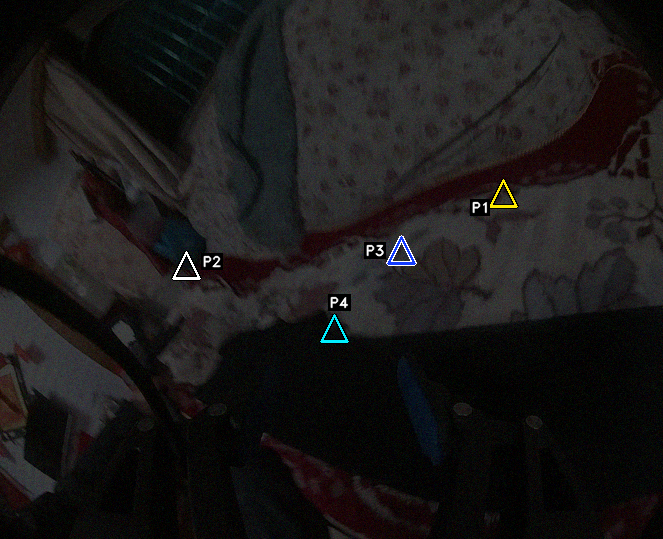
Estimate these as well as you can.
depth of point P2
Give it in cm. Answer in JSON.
{"result_cm": 120.1}
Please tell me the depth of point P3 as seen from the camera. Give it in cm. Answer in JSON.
{"result_cm": 31.2}
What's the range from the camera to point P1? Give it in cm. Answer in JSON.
{"result_cm": 25.1}
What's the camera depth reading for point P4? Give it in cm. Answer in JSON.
{"result_cm": 30.4}
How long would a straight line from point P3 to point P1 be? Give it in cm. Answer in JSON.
{"result_cm": 15.7}
